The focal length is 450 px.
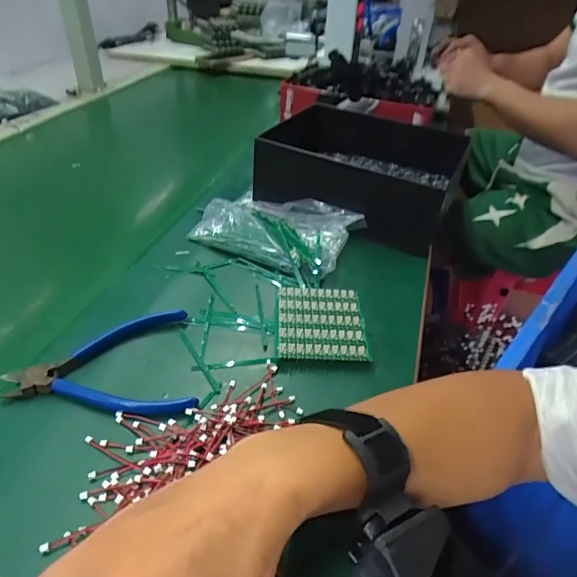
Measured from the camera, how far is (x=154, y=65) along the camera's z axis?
131.8 cm

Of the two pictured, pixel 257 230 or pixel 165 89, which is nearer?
pixel 257 230

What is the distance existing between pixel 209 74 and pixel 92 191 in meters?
0.542

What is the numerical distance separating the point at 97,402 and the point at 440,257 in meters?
0.842

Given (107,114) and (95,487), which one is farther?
(107,114)

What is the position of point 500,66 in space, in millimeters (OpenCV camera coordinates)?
(503, -527, 1069)

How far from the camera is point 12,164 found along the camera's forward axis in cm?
89.9

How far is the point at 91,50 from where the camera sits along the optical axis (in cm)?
92.7

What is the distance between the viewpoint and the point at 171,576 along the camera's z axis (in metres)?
0.183

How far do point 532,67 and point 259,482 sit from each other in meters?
1.363

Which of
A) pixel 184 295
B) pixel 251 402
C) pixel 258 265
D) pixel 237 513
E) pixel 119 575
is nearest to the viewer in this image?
pixel 119 575

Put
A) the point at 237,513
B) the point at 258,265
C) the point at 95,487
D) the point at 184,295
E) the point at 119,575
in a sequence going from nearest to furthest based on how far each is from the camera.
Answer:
the point at 119,575 → the point at 237,513 → the point at 95,487 → the point at 184,295 → the point at 258,265

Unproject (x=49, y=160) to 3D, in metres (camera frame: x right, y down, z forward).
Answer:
(-0.503, -0.269, 0.949)

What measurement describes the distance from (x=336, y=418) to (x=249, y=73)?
134.8cm

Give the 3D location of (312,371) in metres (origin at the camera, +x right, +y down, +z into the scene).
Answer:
(0.020, 0.070, 0.379)

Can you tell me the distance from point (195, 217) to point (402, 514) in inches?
17.03

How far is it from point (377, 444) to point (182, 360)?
0.200 meters

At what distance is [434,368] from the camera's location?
66.4cm

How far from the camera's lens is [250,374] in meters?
0.372

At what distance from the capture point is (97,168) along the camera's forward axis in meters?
1.081

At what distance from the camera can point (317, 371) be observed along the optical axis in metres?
0.379

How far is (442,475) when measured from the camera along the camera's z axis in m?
0.266
